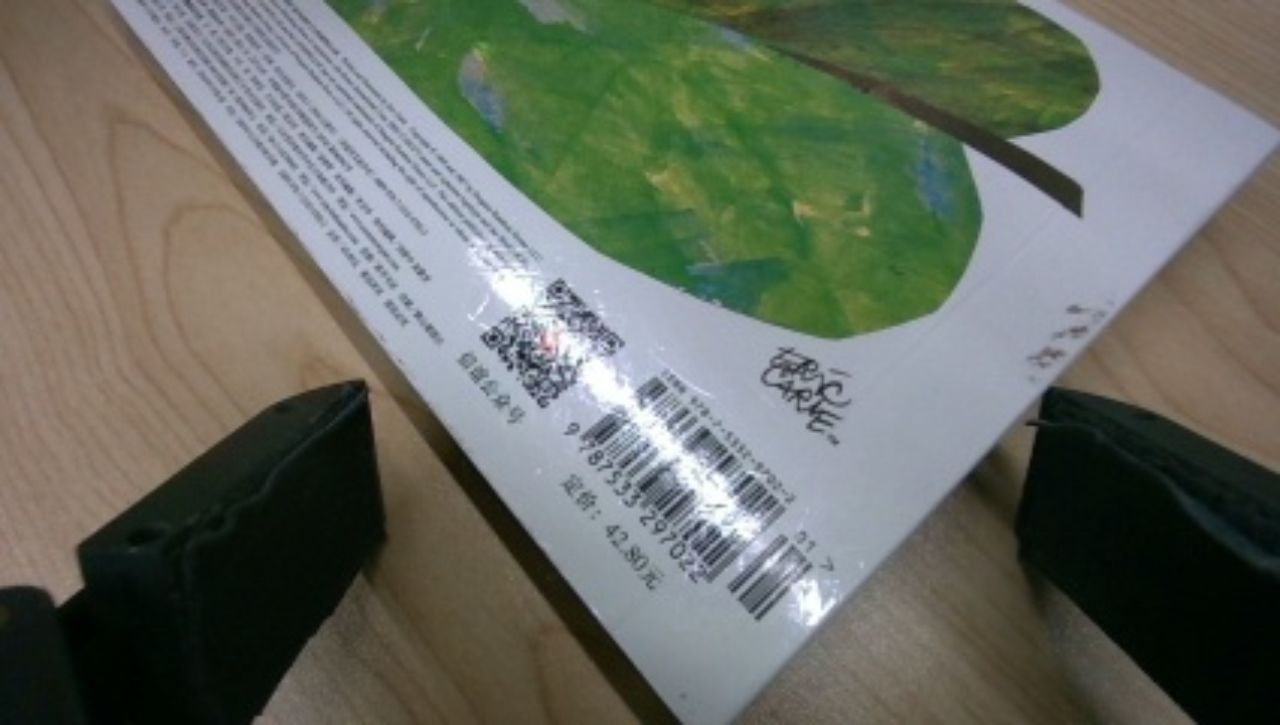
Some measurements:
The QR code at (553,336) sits 9 centimeters from the camera.
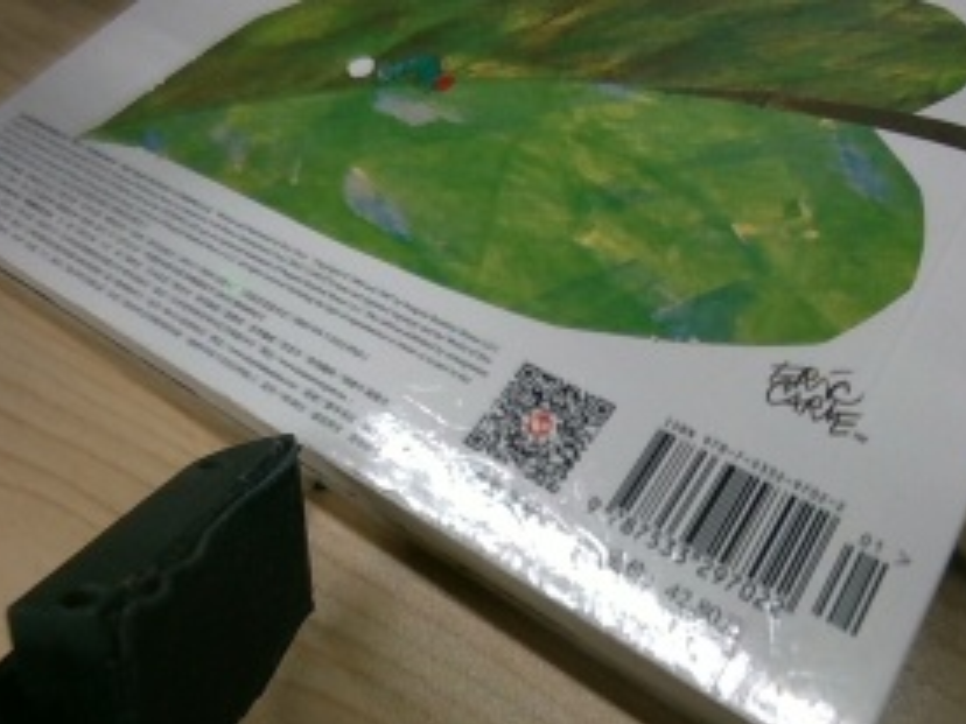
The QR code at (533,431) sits 9 centimeters from the camera.
